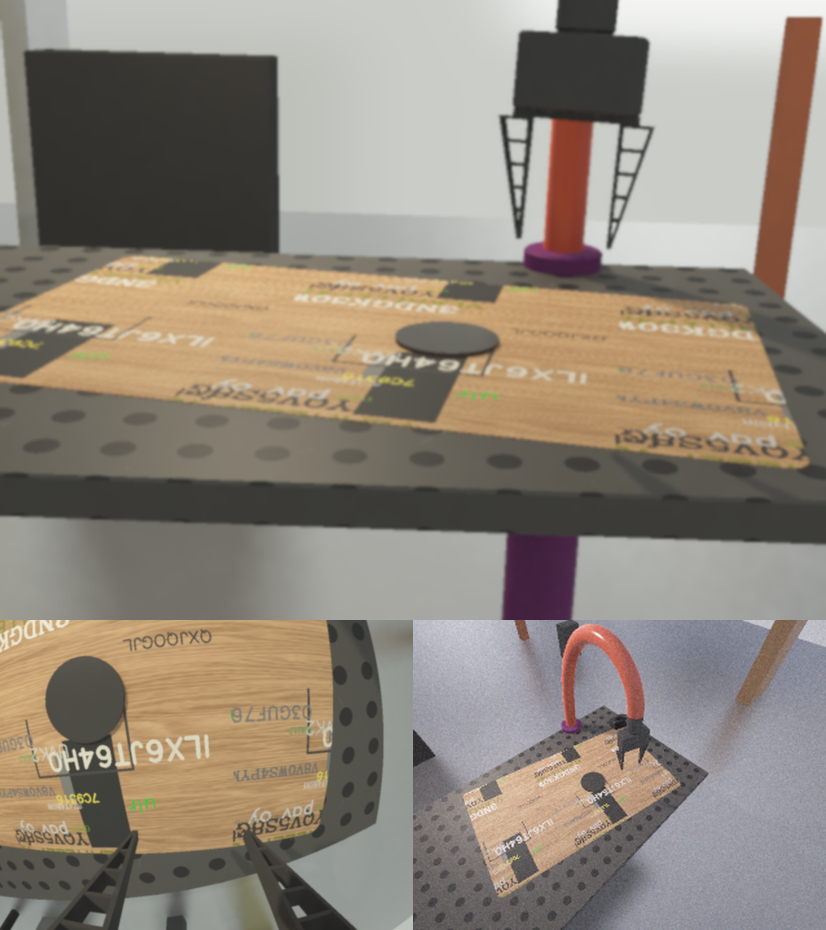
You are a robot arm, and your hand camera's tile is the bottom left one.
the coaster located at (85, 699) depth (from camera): 193 millimetres
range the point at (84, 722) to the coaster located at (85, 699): 24 millimetres
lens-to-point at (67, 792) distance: 230 millimetres
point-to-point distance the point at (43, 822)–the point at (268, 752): 292 millimetres
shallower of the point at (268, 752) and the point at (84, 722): the point at (84, 722)
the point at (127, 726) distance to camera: 212 millimetres
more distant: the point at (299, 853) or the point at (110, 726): the point at (299, 853)
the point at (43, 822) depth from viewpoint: 241 millimetres
